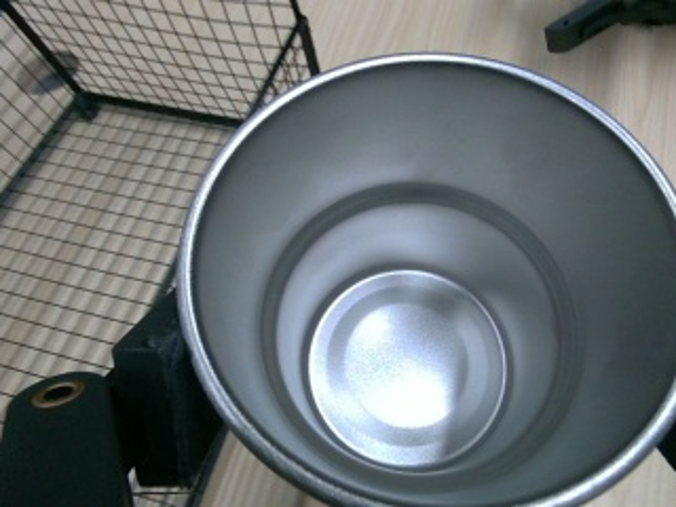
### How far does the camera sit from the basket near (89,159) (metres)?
0.342 m.

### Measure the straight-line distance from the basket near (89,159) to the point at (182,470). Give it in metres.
0.328 m.

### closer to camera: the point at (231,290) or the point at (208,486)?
The point at (231,290).

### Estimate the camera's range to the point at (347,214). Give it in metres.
0.100 m.

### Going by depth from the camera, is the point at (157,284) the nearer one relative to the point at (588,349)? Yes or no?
No.

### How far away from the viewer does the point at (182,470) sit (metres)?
0.070 m.

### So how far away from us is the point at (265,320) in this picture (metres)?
0.089 m.

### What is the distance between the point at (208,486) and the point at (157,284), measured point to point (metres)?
0.120 m.

